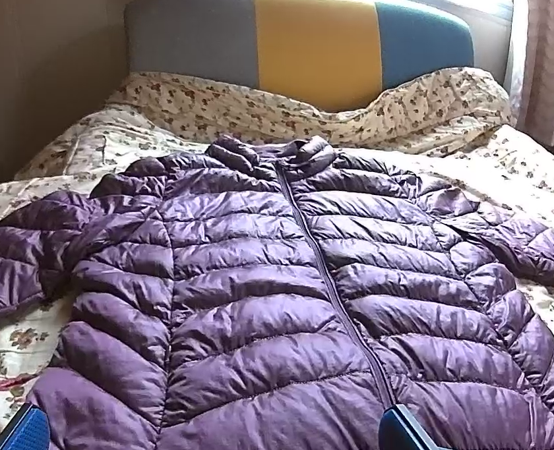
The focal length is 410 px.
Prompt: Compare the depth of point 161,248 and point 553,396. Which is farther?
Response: point 161,248

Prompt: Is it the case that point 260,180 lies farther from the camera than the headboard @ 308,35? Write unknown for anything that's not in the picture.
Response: no

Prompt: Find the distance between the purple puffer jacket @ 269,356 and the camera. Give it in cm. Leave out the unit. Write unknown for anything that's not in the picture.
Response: 25.0

